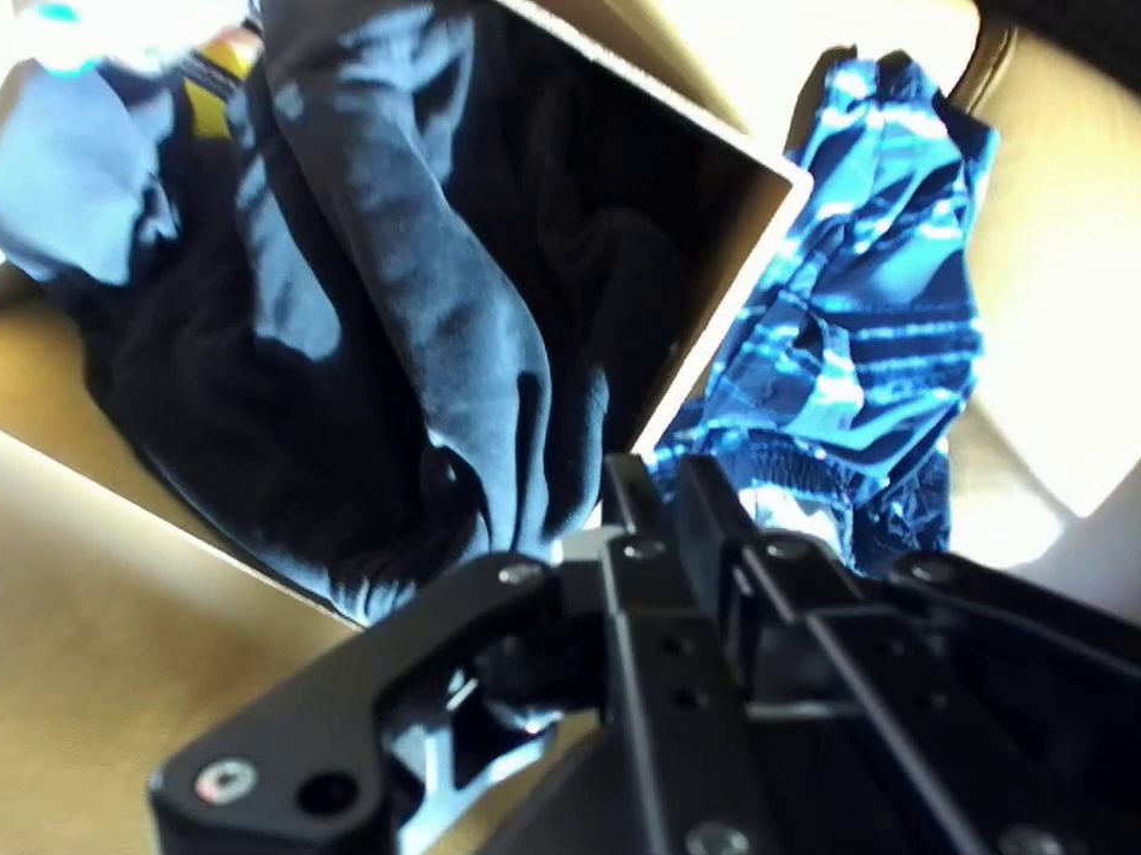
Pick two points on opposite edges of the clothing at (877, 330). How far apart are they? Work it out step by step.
Physical size ≈ 30.9 cm
Edge pixels: (793, 513), (974, 121)
Apparent size = √((974 − 793)² + (513 − 121)²) = 432 px
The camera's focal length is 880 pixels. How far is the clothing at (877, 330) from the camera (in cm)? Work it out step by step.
Depth = focal length × physical size ÷ apparent size = 880 × 30.9 ÷ 432 = 62.9 cm
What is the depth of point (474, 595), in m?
0.12
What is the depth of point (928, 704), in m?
0.09
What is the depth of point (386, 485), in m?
0.46
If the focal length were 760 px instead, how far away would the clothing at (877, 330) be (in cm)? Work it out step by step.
Depth = focal length × physical size ÷ apparent size = 760 × 30.9 ÷ 432 = 54.4 cm
